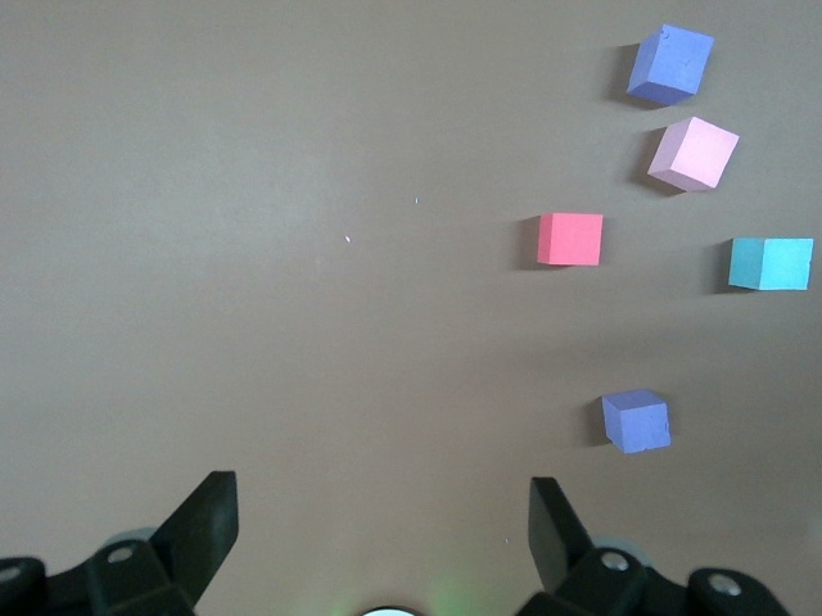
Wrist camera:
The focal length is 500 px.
> Moving your eyes upward from the bottom of the picture, which do you hit first: the light blue block at (766, 263) or the pink block at (695, 150)?
the light blue block
> If the pink block at (695, 150) slid sideways at a constant speed, which way, right or left, would get it out of the photo sooner?
right
